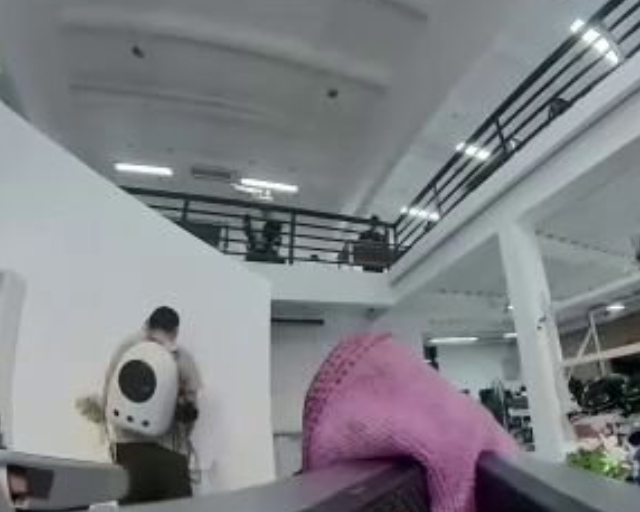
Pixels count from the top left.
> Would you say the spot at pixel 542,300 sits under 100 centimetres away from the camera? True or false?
False
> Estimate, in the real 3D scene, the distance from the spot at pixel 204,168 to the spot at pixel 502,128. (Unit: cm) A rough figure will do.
671 centimetres
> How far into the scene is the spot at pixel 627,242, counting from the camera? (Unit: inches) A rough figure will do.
120 inches
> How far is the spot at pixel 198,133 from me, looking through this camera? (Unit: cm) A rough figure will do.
710 centimetres
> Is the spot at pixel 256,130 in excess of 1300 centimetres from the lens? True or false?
False
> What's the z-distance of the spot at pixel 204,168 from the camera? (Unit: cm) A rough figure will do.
801 centimetres
